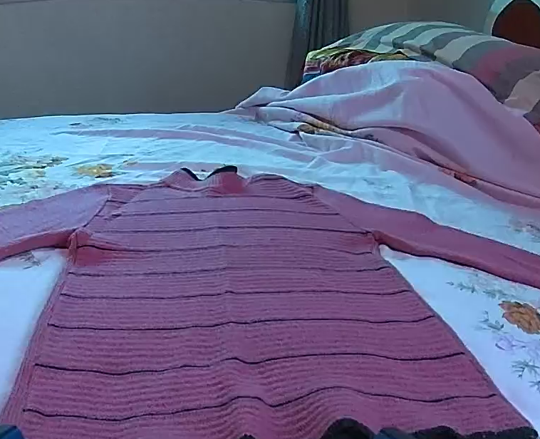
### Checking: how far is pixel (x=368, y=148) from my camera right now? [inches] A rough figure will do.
39 in, roughly.

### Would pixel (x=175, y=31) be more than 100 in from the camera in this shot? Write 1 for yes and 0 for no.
0

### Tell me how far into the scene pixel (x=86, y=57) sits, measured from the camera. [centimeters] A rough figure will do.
Depth: 193 cm.

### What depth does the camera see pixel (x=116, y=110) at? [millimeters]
About 2012 mm.

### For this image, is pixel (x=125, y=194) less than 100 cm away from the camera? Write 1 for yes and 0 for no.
1

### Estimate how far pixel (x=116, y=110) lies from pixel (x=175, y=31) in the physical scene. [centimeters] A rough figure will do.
The distance is about 40 cm.

